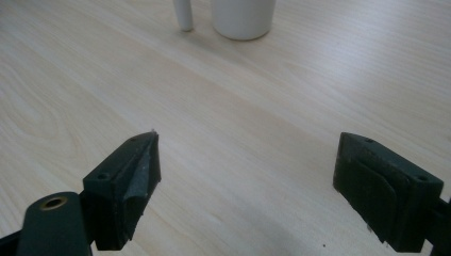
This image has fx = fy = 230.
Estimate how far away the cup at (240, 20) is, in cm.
25.3
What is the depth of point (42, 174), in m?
0.174
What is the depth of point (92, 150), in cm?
18.5
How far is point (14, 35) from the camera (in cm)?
27.7
